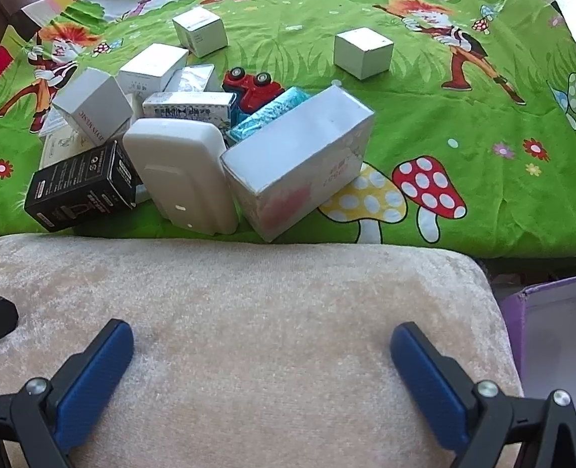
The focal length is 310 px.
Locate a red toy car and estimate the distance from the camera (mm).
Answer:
(252, 87), 230 mm

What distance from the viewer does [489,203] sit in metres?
0.206

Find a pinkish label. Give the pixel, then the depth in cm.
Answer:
[285,206], 17.6 cm

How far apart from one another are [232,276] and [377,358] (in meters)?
0.075

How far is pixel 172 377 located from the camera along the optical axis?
0.095m

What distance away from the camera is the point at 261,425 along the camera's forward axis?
8.2cm

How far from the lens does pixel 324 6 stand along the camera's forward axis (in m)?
0.349

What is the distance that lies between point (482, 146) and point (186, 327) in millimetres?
269

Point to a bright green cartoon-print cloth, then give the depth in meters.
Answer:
[482,131], 0.236 meters

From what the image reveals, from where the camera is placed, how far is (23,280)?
0.426 ft

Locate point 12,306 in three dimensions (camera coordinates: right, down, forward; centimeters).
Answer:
(-13.5, 3.7, 10.4)

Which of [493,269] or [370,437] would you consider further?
[493,269]

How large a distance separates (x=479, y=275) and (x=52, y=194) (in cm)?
29.6

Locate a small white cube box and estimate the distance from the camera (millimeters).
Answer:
[363,50], 237 millimeters

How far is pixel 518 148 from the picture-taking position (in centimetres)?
22.7

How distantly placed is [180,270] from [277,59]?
0.832 feet

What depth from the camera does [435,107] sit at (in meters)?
0.250

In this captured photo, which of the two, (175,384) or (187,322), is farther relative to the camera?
(187,322)

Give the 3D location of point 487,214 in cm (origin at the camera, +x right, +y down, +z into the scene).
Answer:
(15.5, -1.5, 20.2)

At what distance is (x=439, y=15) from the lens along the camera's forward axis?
0.339 metres

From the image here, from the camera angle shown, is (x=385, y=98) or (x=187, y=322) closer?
(x=187, y=322)

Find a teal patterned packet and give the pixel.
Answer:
(269, 112)
